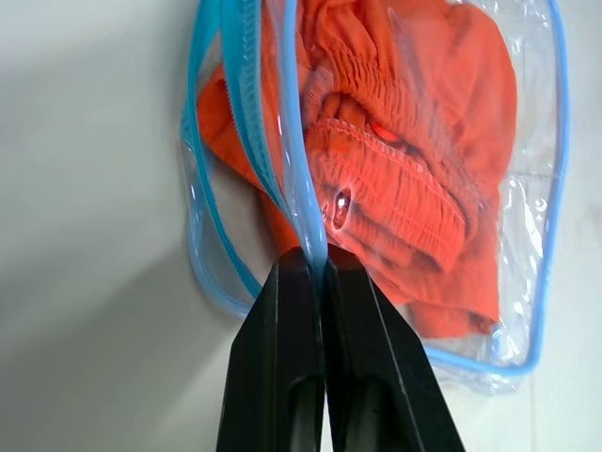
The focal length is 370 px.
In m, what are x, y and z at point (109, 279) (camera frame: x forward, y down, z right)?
(0.115, 0.017, -0.058)

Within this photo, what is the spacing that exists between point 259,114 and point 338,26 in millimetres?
66

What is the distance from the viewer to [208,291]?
133 mm

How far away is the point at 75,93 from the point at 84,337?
7.6cm

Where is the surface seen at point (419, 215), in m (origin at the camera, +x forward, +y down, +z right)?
(0.152, -0.004, 0.051)

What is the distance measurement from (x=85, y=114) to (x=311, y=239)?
88mm

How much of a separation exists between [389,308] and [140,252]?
8.6 cm

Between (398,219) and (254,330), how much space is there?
0.095 meters

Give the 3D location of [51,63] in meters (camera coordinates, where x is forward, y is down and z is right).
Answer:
(0.116, -0.051, -0.076)

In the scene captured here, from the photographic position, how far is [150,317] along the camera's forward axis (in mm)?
120

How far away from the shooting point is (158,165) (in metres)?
0.131

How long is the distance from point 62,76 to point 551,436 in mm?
351

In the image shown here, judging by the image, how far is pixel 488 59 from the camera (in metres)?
0.186

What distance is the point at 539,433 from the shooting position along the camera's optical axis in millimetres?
251

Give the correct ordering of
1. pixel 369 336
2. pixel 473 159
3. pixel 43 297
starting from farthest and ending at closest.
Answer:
pixel 473 159 > pixel 43 297 > pixel 369 336

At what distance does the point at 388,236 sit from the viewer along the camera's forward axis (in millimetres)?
146

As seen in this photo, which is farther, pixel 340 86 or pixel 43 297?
pixel 340 86

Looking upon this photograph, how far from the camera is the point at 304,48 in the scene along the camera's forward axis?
132mm

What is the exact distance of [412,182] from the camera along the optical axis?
0.148 m

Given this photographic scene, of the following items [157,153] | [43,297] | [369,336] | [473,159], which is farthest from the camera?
[473,159]

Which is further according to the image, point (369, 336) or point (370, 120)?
point (370, 120)

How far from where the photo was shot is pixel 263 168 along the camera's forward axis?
0.321 ft
